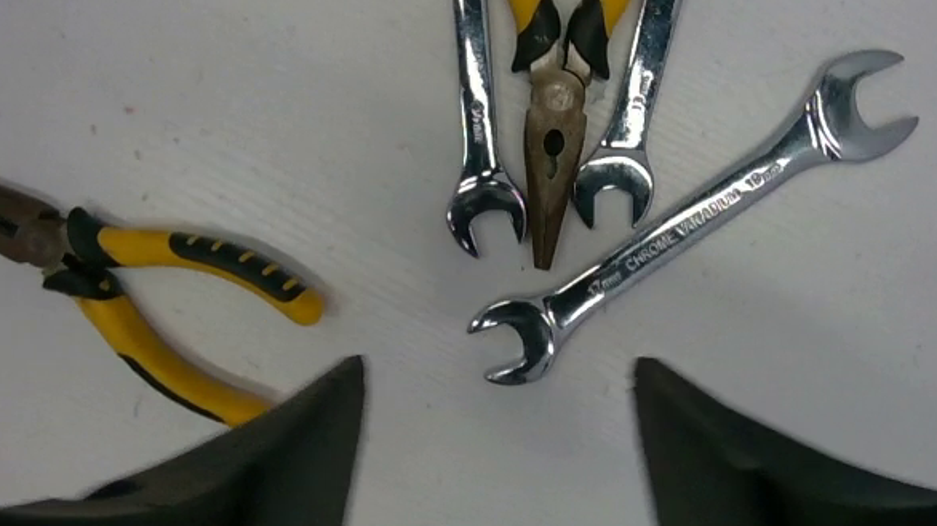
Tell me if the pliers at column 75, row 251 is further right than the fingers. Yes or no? No
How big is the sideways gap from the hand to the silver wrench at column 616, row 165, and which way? Right: 42 mm
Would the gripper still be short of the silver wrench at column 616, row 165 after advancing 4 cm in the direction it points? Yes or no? Yes
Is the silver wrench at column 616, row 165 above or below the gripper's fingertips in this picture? Above
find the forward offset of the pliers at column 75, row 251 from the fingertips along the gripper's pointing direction 73 mm
